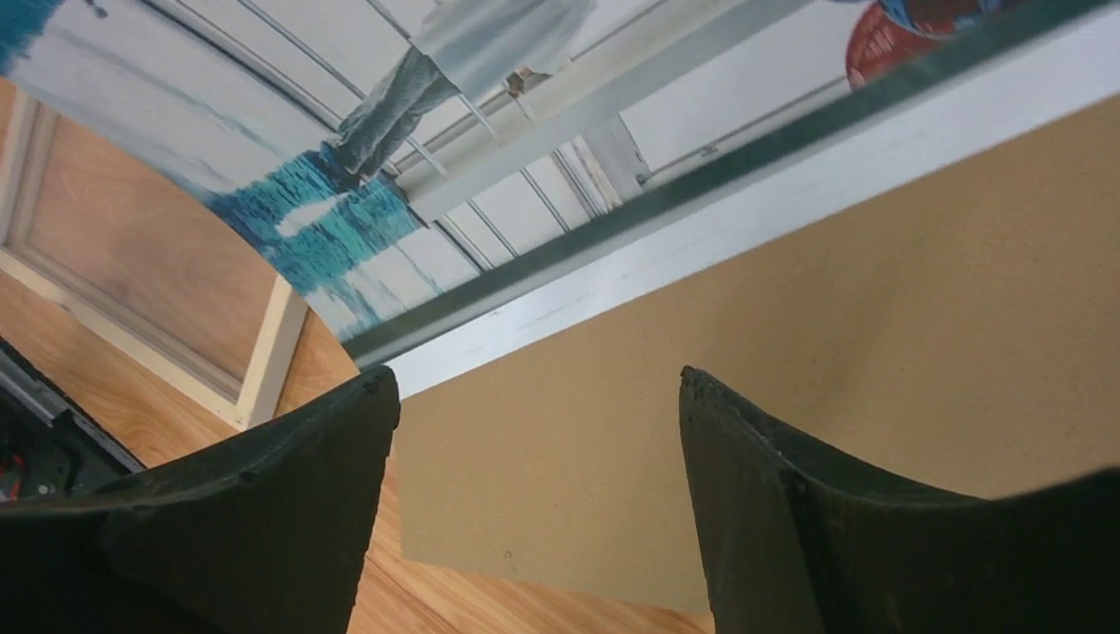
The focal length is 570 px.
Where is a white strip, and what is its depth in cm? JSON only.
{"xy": [1055, 75], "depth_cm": 20.7}
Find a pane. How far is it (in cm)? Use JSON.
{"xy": [118, 225], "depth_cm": 46.1}
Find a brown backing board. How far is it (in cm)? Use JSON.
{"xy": [911, 326], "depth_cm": 23.0}
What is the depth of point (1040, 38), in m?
0.206
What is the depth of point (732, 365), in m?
0.267
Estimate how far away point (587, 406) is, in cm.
30.4
